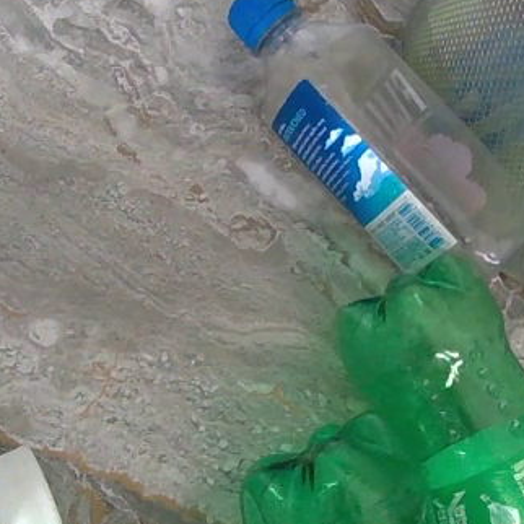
Input: In this photo, which edge of the blue cap seen at (262, 4) faces toward the blue-capped bottle seen at (345, 104): left or right? Return JSON.
Output: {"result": "right"}
Input: If you ran a tape measure from the lens to each object, which of the green bottle seen at (342, 500) or the blue cap seen at (262, 4) would give the larger reading? Return JSON.
Output: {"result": "the blue cap"}
Input: Using a heat-style depth colormap where near is light and far is dark, would the blue cap seen at (262, 4) or the green bottle seen at (342, 500) be the lighter patch? Answer the green bottle seen at (342, 500) or the blue cap seen at (262, 4). Return JSON.
Output: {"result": "the green bottle"}
Input: Once the photo is flipped left to right, which side of the frame holds the blue-capped bottle seen at (345, 104), left or right? Return JSON.
Output: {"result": "left"}
Input: Would it be false to say the blue cap seen at (262, 4) is to the left of the green bottle seen at (342, 500) from the camera's view? Return JSON.
Output: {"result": "no"}
